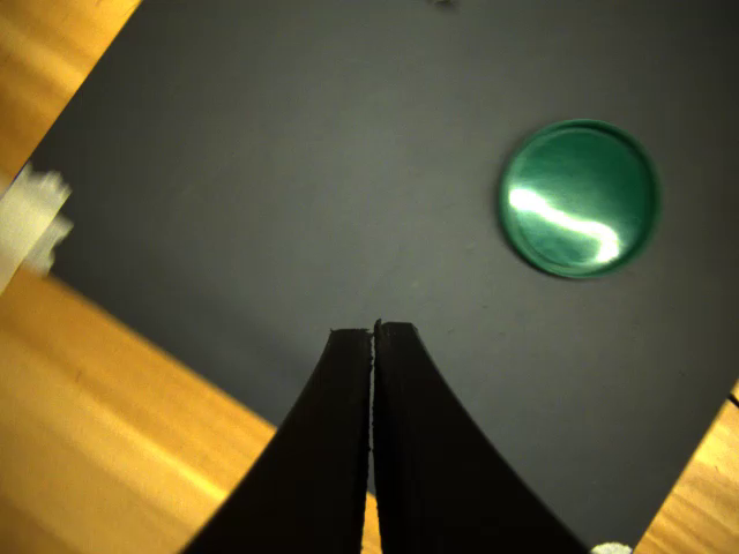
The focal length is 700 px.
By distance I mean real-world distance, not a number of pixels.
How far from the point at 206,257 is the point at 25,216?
87mm

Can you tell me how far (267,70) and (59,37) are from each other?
0.343 feet

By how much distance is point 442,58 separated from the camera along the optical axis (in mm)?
343

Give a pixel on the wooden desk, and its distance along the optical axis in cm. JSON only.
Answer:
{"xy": [104, 439], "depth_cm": 32.9}

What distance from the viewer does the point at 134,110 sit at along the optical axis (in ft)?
1.116

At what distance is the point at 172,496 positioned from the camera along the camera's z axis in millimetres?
322

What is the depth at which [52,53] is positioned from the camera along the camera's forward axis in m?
0.348

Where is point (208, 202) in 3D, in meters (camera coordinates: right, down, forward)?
(-0.078, -0.037, 0.339)

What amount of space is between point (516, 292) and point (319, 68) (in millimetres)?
145

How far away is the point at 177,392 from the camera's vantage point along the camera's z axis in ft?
1.081

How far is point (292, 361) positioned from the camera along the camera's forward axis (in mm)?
327

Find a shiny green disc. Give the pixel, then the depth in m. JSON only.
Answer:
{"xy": [580, 197], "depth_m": 0.338}

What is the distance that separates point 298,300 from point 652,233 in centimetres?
17.2

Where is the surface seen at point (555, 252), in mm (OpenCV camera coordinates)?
(88, -13, 336)

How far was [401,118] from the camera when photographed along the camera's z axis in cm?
33.8

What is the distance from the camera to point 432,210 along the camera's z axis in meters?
0.333

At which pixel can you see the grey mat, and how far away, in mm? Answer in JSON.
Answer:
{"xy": [300, 173], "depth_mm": 339}
